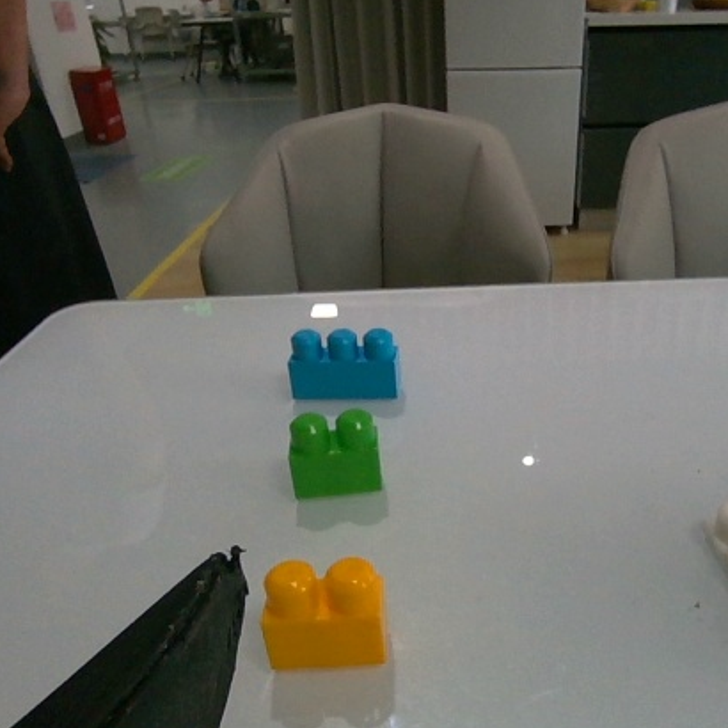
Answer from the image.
(1) For alignment with the yellow block, is a rightward move of the end effector required?
Solution: No
(2) Please report the up or down distance, in the wrist camera image, between the gripper's pointing line and the yellow block. Roughly is fine. Tell me briefly.
Solution: The yellow block is 214 mm down.
(3) How far forward is the yellow block, measured from the fingertips along where the gripper points? Roughly is fine. Tell me briefly.
Solution: Roughly 184 mm.
